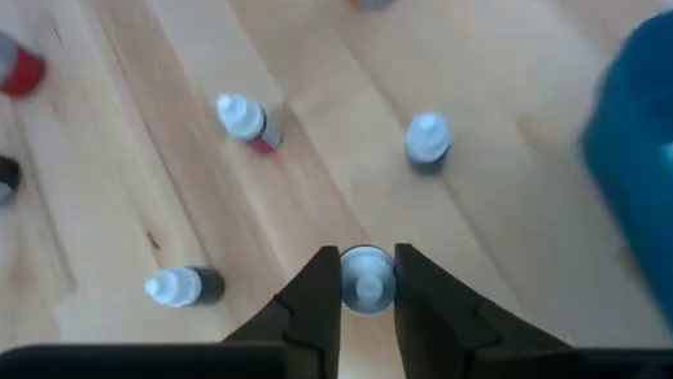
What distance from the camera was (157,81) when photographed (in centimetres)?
25.0

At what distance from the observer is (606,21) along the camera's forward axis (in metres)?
0.201

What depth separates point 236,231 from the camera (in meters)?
0.218

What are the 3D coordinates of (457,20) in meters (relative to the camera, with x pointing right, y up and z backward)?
(0.062, 0.087, -0.217)

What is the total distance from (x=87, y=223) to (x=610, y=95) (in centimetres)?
26.1

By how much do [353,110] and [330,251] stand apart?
0.426 feet

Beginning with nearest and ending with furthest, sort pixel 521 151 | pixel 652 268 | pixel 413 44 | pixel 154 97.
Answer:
pixel 652 268
pixel 521 151
pixel 413 44
pixel 154 97

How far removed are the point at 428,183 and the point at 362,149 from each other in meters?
0.037

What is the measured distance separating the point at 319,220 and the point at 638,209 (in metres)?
0.133

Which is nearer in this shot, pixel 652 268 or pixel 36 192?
pixel 652 268

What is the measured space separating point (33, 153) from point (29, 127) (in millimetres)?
19

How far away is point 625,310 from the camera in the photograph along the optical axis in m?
0.175

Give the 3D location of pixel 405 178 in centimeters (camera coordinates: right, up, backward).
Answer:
(3.3, 0.5, -20.5)

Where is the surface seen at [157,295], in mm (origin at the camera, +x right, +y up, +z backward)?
(-75, -44, -174)

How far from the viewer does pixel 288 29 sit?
0.780 ft

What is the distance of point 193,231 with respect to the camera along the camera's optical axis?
22.3 cm

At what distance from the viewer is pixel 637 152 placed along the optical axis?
140 millimetres

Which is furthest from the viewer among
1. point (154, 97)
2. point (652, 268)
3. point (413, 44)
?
point (154, 97)

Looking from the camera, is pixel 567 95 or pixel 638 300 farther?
pixel 567 95

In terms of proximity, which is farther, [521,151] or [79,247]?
[79,247]

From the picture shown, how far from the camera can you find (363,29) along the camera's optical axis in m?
0.228

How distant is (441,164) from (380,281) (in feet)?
0.388

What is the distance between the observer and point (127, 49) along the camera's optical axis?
0.260 m
